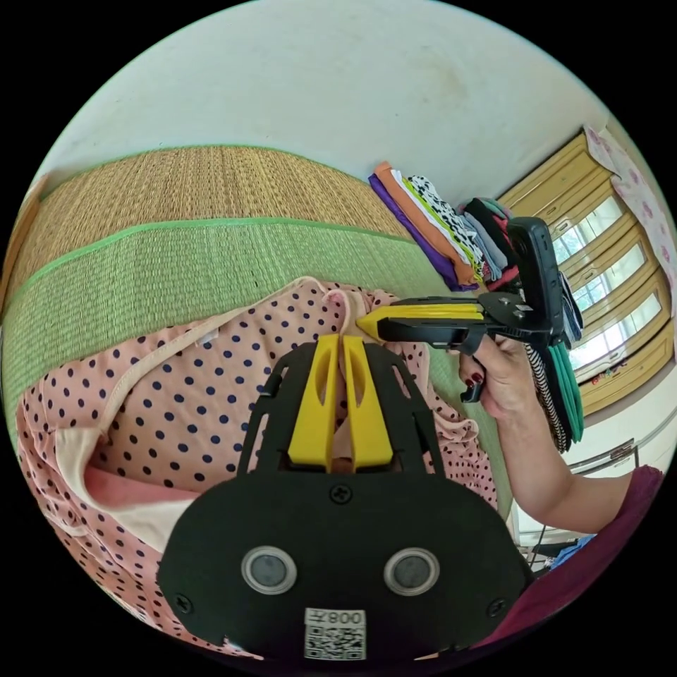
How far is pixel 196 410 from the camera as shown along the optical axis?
135mm

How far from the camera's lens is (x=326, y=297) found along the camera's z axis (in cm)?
24.3

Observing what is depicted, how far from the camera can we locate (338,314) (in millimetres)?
246

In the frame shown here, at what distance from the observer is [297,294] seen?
23.5 cm

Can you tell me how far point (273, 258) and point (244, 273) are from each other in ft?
0.160

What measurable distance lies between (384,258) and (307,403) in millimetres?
406

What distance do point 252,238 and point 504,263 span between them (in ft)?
4.478

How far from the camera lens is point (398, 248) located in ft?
1.547

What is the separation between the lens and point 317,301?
0.792 ft

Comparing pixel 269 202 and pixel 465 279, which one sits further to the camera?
pixel 465 279

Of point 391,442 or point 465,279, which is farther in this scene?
point 465,279

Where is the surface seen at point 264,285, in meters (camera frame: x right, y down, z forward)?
(-0.093, -0.071, 0.223)

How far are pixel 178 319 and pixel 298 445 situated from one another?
0.587 feet

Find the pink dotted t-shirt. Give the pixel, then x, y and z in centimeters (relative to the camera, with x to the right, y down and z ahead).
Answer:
[176,395], at (-13.8, 4.3, 12.9)

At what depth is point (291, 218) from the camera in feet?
0.964

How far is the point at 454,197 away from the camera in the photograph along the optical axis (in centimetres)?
92.2

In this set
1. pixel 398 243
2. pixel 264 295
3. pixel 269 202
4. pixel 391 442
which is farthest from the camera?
pixel 398 243

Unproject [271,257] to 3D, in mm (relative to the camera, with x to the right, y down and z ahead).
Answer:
(-94, -117, 242)
